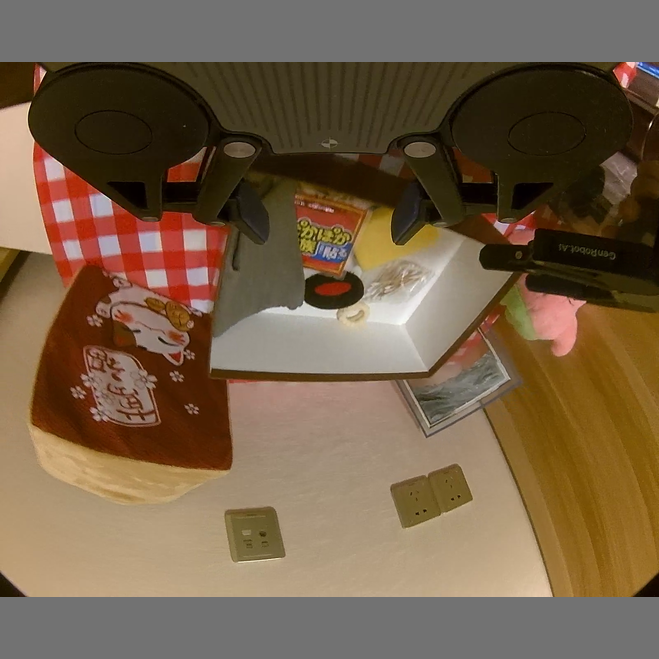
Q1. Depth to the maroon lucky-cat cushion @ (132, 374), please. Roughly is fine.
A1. Somewhere near 268 mm.

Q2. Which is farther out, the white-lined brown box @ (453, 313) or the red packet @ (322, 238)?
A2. The white-lined brown box lies farther out.

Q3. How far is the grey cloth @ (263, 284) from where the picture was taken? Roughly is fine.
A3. About 358 mm from the camera.

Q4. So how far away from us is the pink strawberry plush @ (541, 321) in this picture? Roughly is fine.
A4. About 415 mm.

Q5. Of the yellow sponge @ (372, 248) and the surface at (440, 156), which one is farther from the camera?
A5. The yellow sponge @ (372, 248) is the more distant one.

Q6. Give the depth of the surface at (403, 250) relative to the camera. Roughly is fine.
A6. The camera is 375 mm from the surface at (403, 250).

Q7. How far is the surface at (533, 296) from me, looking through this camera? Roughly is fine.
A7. Somewhere near 408 mm.

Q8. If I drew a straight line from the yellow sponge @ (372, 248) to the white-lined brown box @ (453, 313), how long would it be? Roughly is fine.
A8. It comes to 174 mm.

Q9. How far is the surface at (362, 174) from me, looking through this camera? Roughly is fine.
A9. 266 mm.

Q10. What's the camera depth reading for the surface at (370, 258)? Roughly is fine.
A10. I'd estimate 373 mm.

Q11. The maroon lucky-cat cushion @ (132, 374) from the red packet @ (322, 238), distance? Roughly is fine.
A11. Around 259 mm.

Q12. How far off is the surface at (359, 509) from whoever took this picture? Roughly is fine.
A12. 454 mm.

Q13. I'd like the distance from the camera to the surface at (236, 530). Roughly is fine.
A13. Roughly 376 mm.

